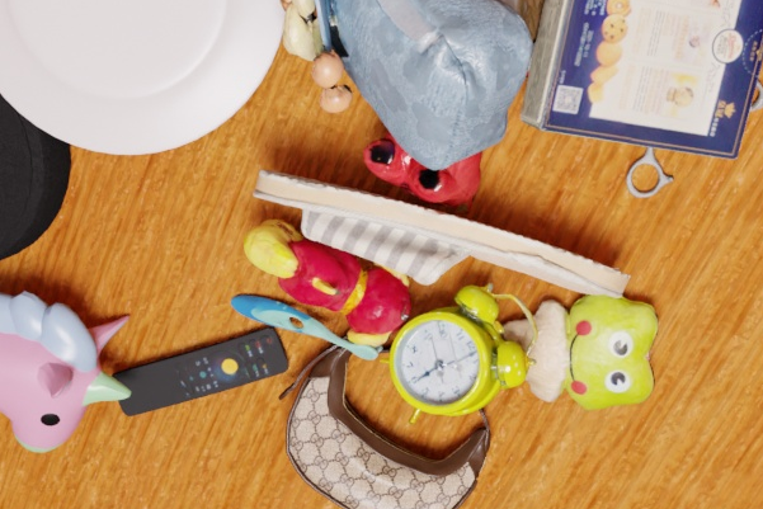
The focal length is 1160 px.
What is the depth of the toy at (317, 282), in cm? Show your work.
Opposite edges: (246, 234), (402, 324)
Physical size parallel to the image plane ≈ 13.3 cm
Size in the image = √((402 − 246)² + (324 − 234)²) = 180 px
Distance from the camera = focal length × physical size ÷ size in the image = 1160 × 13.3 ÷ 180 = 85.7 cm
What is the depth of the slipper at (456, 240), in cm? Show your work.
Opposite edges: (254, 195), (622, 294)
Physical size parallel to the image plane ≈ 27.1 cm
Size in the image = √((622 − 254)² + (294 − 195)²) = 381 px
Distance from the camera = focal length × physical size ÷ size in the image = 1160 × 27.1 ÷ 381 = 82.5 cm
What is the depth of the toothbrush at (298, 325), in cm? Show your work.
Opposite edges: (232, 298), (379, 351)
Physical size parallel to the image plane ≈ 12.2 cm
Size in the image = √((379 − 232)² + (351 − 298)²) = 156 px
Distance from the camera = focal length × physical size ÷ size in the image = 1160 × 12.2 ÷ 156 = 90.7 cm
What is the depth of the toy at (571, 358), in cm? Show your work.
Opposite edges: (503, 327), (658, 326)
Physical size parallel to the image plane ≈ 11.5 cm
Size in the image = √((658 − 503)² + (327 − 326)²) = 155 px
Distance from the camera = focal length × physical size ÷ size in the image = 1160 × 11.5 ÷ 155 = 86.1 cm
